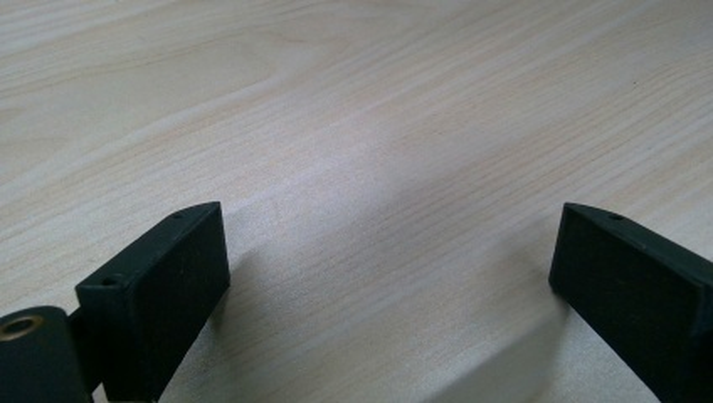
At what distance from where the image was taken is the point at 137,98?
141mm

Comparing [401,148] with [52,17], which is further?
[52,17]

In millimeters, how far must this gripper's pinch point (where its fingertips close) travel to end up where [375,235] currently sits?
6

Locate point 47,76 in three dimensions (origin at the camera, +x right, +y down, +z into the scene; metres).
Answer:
(-0.124, -0.050, 0.145)

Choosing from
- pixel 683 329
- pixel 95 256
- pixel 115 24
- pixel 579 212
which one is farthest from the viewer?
pixel 115 24

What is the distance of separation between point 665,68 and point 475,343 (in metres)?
0.15

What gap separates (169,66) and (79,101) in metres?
0.04

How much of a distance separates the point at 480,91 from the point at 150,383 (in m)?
0.14

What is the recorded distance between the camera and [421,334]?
100 mm

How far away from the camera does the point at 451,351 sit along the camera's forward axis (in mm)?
98

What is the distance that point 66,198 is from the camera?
119mm

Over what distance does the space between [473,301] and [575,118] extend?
8.6 cm

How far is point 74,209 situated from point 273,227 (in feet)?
0.21

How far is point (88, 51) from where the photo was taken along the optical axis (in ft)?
0.50

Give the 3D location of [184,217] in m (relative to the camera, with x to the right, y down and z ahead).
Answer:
(-0.039, 0.004, 0.082)

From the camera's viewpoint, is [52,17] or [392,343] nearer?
[392,343]

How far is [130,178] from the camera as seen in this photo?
0.12m

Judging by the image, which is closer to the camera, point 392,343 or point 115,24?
point 392,343

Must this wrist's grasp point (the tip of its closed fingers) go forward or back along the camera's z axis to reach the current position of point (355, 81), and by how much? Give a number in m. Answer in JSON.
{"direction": "forward", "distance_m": 0.035}

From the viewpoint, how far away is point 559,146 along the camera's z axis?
132 mm

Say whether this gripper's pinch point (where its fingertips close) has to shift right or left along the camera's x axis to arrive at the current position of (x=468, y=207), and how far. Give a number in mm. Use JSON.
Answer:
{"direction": "right", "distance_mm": 27}

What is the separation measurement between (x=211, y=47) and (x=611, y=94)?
0.549 ft

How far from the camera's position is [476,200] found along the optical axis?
0.12 meters

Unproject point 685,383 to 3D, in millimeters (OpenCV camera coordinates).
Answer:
(55, 30, 60)

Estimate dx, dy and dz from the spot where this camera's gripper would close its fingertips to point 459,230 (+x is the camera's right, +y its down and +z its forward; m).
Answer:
(0.023, 0.003, 0.003)

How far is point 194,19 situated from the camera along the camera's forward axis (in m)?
0.17

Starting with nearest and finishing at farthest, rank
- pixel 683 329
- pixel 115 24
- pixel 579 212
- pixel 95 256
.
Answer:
1. pixel 683 329
2. pixel 579 212
3. pixel 95 256
4. pixel 115 24
